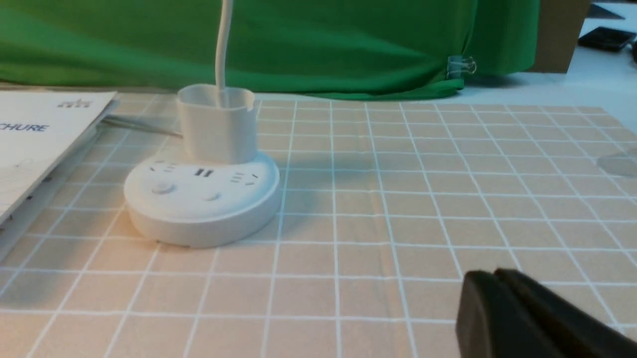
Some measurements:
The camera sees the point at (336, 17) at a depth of 59.1 cm.
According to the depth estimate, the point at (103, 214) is 39.7 cm from the camera.
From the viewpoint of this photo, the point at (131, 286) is 32.8 cm away.
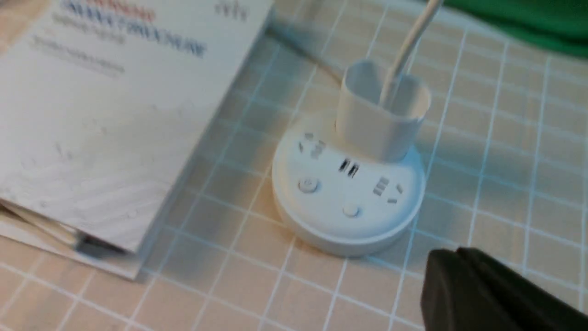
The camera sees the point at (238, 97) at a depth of 42.7 cm.
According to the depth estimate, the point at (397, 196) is 34.8 cm from the camera.
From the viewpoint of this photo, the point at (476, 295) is 9.3 cm away.
